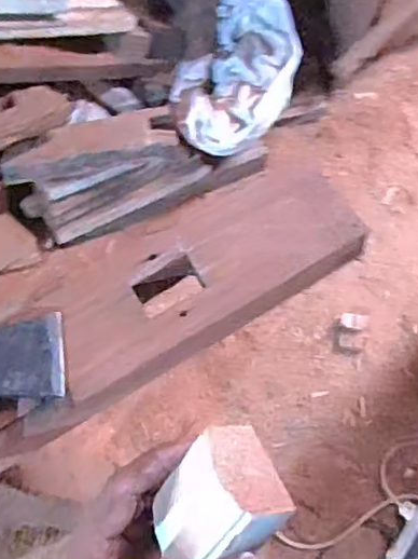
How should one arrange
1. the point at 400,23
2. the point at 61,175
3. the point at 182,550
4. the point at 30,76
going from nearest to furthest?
the point at 182,550
the point at 30,76
the point at 61,175
the point at 400,23

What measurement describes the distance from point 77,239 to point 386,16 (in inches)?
37.17

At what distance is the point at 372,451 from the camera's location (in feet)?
4.532

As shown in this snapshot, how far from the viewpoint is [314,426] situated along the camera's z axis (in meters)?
1.409

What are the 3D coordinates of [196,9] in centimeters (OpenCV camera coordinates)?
(-2.8, -61.8, 141.0)

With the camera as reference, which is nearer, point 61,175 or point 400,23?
point 61,175

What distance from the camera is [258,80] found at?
140.3cm

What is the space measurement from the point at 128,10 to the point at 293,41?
365 mm

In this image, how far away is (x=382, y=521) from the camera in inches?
51.91

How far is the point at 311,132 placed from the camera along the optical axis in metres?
1.713

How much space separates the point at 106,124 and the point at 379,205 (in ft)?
2.421

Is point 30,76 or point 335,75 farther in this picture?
point 335,75

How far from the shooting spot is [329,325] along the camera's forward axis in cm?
148.2

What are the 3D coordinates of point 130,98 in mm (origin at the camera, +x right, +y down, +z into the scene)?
(-178, -413, 1423)

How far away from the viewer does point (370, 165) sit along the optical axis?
1727 mm

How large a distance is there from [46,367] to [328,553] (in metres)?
0.945

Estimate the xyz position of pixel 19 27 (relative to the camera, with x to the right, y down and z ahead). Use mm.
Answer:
(-359, -478, 1180)

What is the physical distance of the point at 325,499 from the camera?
1.347 metres

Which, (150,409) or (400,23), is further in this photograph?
(400,23)

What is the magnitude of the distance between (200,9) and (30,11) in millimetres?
410

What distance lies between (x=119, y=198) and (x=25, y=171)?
0.220 meters

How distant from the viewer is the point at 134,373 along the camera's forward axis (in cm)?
52.9

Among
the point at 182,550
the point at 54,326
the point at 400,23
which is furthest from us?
the point at 400,23
